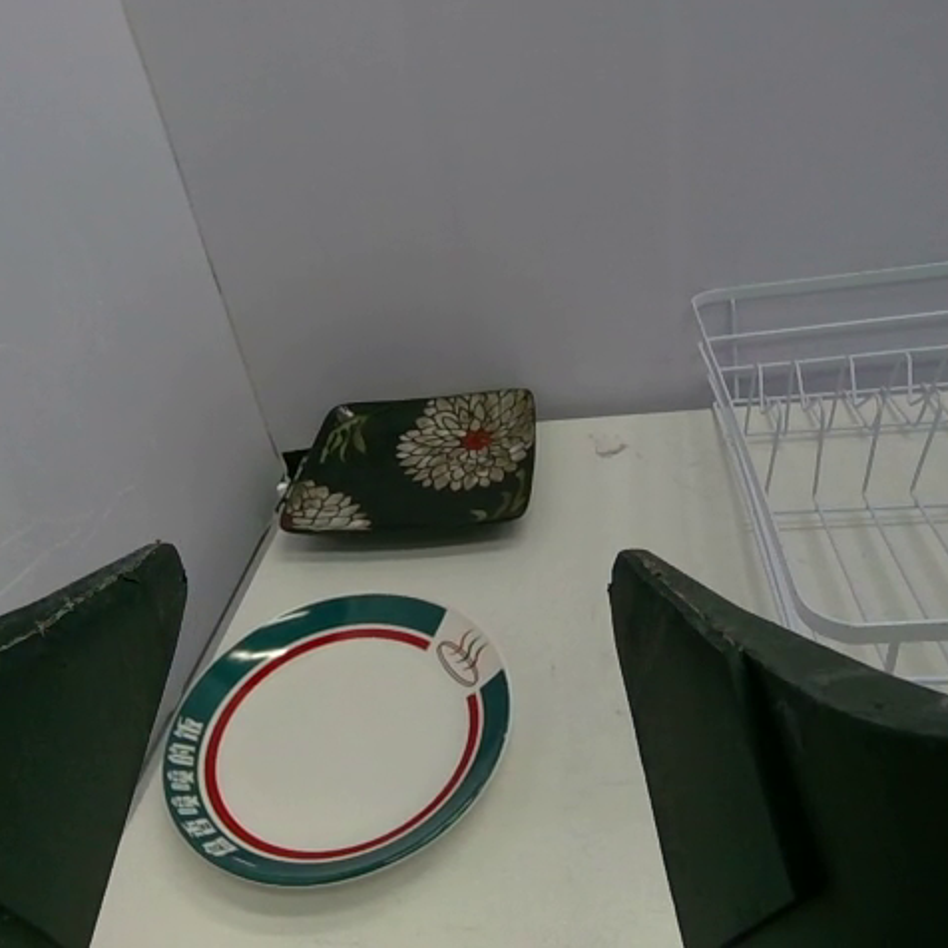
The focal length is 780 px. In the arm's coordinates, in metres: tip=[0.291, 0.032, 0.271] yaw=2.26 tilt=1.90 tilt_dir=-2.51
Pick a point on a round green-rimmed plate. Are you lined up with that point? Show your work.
Round green-rimmed plate: pixel (341, 737)
Spot straight below the gripper: below the picture
Gap right in the picture ≈ -0.087 m
Gap up in the picture ≈ 0.182 m
Picture right, in the arm's axes = (cos(yaw), sin(yaw)) = (cos(2.26), sin(2.26)) = (-0.636, 0.772)
Picture up, in the arm's axes = (-sin(yaw), cos(yaw)) = (-0.772, -0.636)
Move = gap right × picture right + gap up × picture up = -0.087 × (-0.636, 0.772) + 0.182 × (-0.772, -0.636) = (-0.085, -0.183) m
Goal = tip + move = (0.291, 0.032) + (-0.085, -0.183) = (0.206, -0.151) m
Length of the move = √((-0.085)² + (-0.183)²) = 0.202 m
Lined up (within 0.02 m)? 0.202 ≥ 0.02, so no
